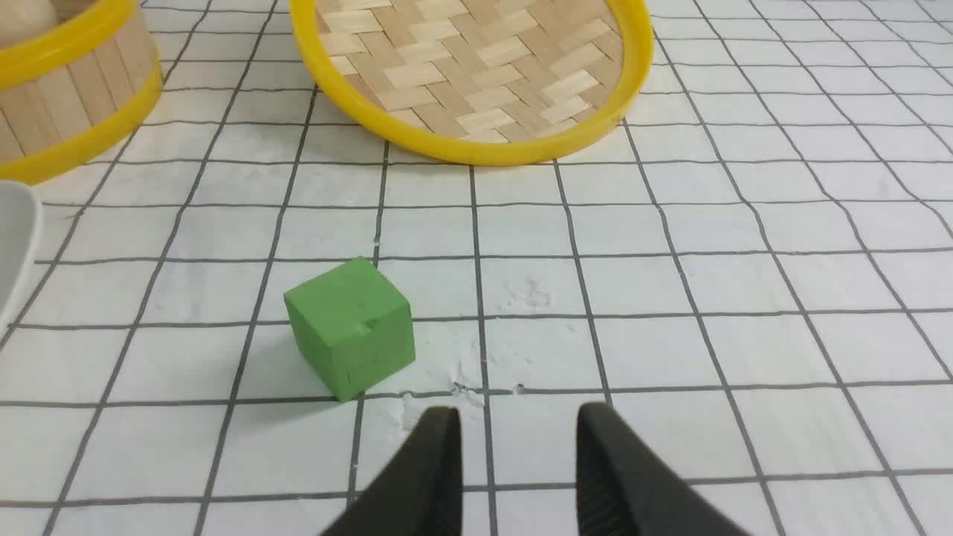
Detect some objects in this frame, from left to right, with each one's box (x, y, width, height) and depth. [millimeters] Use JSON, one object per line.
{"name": "bamboo steamer basket", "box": [0, 0, 162, 185], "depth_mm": 345}
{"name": "white bowl", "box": [0, 180, 42, 156], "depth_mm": 299}
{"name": "green cube", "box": [284, 259, 131, 142], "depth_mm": 238}
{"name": "bamboo steamer basket", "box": [290, 0, 363, 165], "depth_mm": 414}

